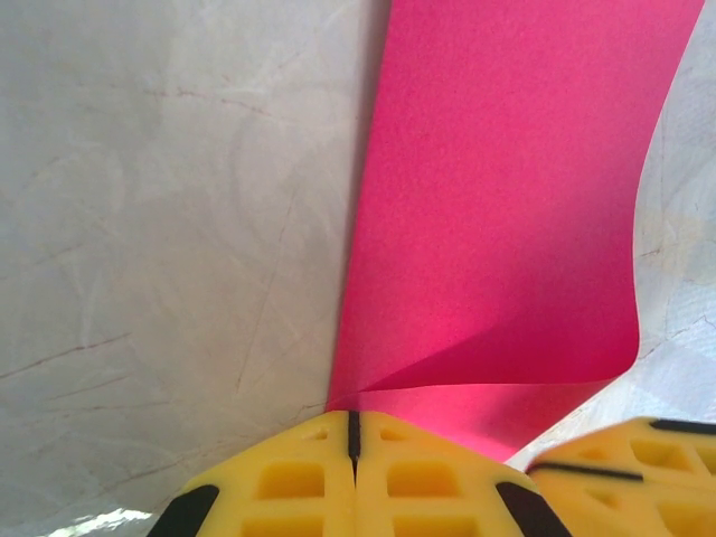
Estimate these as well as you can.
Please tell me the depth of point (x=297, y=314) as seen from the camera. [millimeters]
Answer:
77 mm
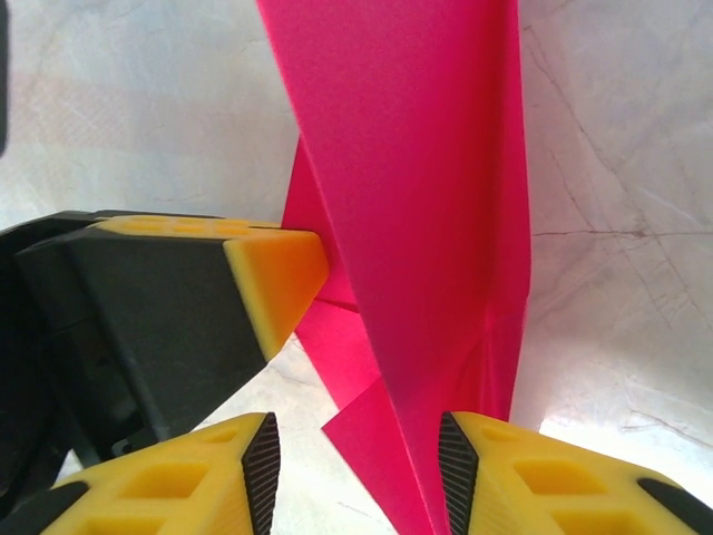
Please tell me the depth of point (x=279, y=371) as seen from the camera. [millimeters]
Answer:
183 mm
